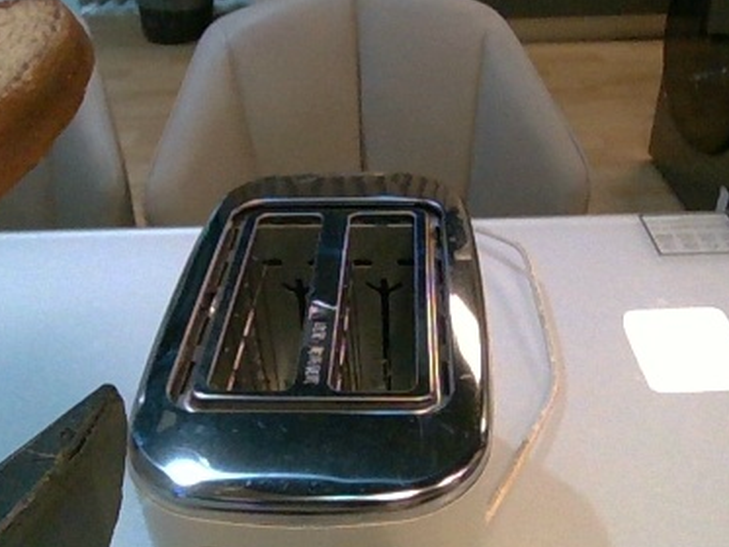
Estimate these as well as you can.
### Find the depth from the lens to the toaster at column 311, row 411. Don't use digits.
thirteen inches

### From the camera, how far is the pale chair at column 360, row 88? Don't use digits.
thirty-seven inches

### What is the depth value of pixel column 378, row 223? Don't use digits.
eighteen inches

